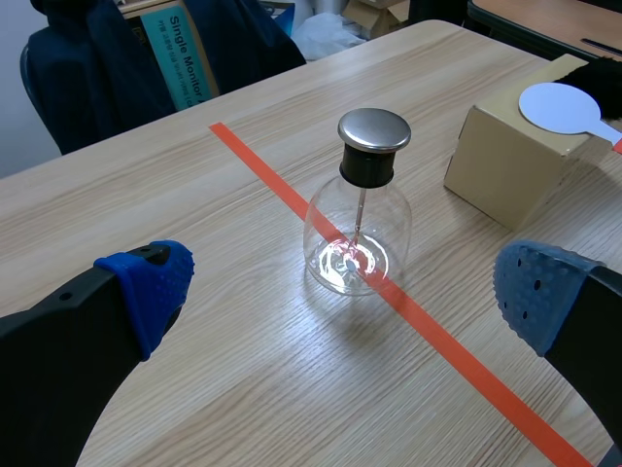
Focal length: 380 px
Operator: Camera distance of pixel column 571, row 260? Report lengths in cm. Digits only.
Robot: 8.1
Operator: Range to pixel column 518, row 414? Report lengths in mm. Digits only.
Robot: 283
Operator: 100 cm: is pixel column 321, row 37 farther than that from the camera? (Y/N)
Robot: Y
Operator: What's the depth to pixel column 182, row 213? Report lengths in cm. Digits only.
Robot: 41.9
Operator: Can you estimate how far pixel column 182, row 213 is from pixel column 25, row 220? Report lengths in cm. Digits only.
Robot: 17.4
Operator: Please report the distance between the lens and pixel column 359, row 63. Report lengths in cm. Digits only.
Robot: 63.0
